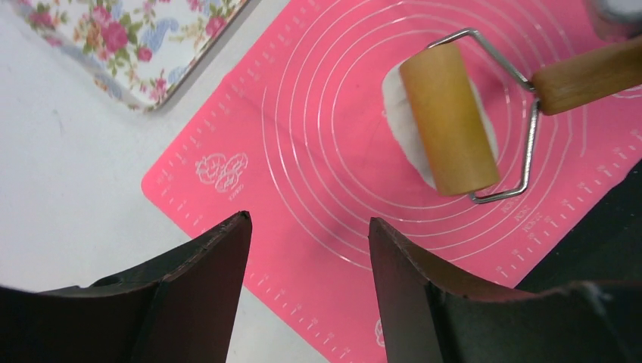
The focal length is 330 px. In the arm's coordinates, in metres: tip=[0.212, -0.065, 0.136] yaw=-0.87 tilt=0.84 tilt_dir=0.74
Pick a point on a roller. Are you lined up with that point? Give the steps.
Roller: at (600, 72)
Going straight down, the gripper lands at: (321, 197)
Error right in the picture ≈ 0.148 m
Error up in the picture ≈ 0.075 m
Picture right, in the arm's axes = (cos(yaw), sin(yaw)) = (cos(-0.87), sin(-0.87)) = (0.645, -0.764)
Picture up, in the arm's axes = (-sin(yaw), cos(yaw)) = (0.764, 0.645)
Move = error right · picture right + error up · picture up = 0.148 · (0.645, -0.764) + 0.075 · (0.764, 0.645) = (0.153, -0.065) m
Target = tip + move = (0.212, -0.065) + (0.153, -0.065) = (0.365, -0.130) m
Length of the move = √(0.153² + (-0.065)²) = 0.166 m
Lined up (within 0.02 m)? 0.166 ≥ 0.02, so no
